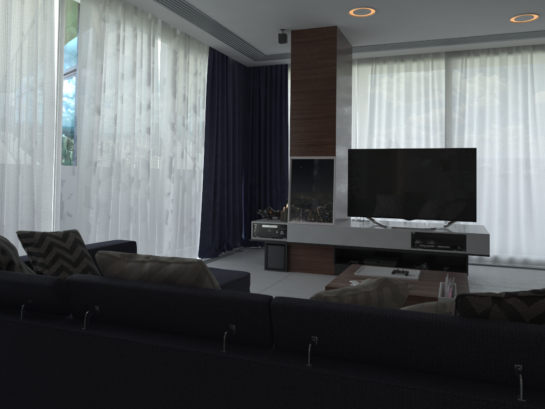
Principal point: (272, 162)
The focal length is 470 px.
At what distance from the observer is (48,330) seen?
5.54 ft

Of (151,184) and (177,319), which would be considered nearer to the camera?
(177,319)

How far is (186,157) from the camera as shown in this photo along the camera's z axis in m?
5.26

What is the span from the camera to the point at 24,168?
3.37 meters

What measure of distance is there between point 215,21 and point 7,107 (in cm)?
226

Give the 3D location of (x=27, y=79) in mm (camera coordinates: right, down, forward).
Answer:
(-1763, -600, 3382)

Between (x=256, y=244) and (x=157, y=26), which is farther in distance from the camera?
(x=256, y=244)

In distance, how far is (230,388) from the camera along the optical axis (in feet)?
4.67

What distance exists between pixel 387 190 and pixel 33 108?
3.26m

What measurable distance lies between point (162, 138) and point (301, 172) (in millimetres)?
1480

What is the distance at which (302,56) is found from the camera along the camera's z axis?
4.96 metres

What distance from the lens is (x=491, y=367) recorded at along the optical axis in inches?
49.2

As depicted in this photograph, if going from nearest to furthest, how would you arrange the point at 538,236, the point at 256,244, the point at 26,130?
1. the point at 26,130
2. the point at 538,236
3. the point at 256,244

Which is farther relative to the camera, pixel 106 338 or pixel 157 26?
pixel 157 26

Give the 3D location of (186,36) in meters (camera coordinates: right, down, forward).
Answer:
(-0.96, -1.40, 5.24)

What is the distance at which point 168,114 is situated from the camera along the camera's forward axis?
16.2ft

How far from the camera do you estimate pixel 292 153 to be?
496 centimetres

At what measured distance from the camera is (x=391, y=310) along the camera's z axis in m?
1.36

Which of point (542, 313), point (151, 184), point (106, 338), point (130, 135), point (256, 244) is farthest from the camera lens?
point (256, 244)

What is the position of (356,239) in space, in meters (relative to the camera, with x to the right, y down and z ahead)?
(0.83, 0.76, 4.63)

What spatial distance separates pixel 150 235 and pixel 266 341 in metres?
3.41

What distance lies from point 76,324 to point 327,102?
3595 mm

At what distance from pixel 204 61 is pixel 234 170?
155 centimetres
